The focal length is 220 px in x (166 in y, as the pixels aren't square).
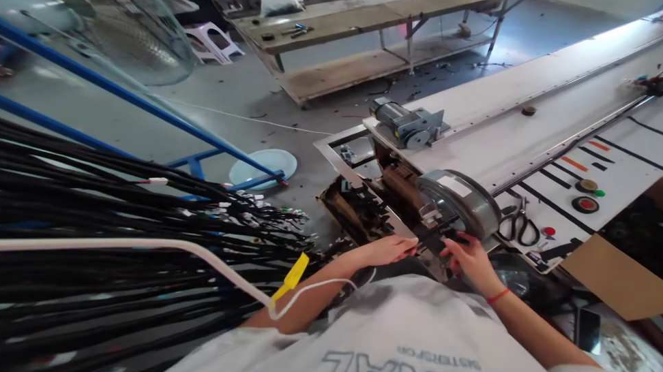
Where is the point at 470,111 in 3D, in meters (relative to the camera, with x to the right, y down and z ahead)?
(0.481, -0.360, 0.648)

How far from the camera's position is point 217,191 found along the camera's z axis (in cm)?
79.5

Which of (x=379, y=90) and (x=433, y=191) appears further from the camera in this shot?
(x=379, y=90)

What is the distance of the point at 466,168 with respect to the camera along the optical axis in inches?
21.60

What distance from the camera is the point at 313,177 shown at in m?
1.884

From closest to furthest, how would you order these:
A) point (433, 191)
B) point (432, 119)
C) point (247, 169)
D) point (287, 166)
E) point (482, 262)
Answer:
point (482, 262) → point (433, 191) → point (432, 119) → point (287, 166) → point (247, 169)

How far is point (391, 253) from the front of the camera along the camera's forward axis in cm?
37.9

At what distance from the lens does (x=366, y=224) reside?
3.546 feet

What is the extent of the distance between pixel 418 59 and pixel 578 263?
2609 millimetres

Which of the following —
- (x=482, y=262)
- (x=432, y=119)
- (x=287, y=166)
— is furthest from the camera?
(x=287, y=166)

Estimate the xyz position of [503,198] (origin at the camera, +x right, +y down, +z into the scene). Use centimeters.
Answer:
(46.1, 5.1, 48.6)

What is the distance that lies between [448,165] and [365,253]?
415 mm

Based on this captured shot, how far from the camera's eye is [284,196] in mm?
1863

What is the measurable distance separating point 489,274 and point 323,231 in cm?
137.9

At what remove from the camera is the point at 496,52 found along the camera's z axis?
1.886m

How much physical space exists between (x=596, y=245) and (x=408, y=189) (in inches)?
25.65

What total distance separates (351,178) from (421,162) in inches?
8.81

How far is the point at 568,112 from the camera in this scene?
0.531 meters

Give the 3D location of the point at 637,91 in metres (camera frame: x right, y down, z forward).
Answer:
(1.191, -0.503, 0.473)

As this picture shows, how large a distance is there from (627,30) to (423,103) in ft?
4.449

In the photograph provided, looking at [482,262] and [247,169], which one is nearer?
[482,262]

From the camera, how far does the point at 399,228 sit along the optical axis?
0.551 meters
